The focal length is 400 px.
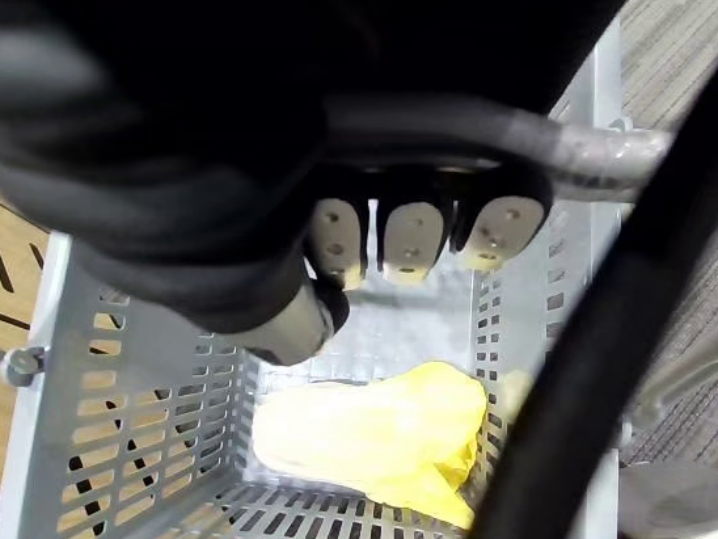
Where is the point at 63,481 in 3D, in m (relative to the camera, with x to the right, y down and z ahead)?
(-0.146, 0.105, 0.182)

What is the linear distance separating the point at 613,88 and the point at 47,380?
10.79 inches

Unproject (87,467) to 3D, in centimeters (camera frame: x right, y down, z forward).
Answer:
(-14.5, 10.6, 19.8)

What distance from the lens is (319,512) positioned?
11.41 inches

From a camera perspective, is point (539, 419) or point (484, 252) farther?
point (484, 252)

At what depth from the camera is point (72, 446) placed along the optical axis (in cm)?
18.7

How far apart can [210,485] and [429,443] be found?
174 mm

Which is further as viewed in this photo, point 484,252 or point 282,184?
point 484,252

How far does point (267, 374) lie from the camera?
375 mm

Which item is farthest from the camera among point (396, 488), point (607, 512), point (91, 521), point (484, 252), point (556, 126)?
point (396, 488)

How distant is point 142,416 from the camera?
0.237 meters

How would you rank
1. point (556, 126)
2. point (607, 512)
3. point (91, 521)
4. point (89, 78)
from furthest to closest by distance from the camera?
1. point (91, 521)
2. point (607, 512)
3. point (556, 126)
4. point (89, 78)

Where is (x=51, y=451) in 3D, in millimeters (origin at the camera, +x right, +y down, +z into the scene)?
(-147, 87, 177)

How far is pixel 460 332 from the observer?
0.361m

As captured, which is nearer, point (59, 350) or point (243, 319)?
point (243, 319)

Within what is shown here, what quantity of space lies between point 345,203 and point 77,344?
0.181 m

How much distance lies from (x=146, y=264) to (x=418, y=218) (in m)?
0.056

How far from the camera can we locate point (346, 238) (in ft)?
0.316

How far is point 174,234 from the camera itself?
57mm

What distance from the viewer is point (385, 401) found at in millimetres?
317

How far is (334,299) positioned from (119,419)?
0.187m

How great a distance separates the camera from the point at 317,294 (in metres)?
0.106

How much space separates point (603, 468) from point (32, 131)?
187mm
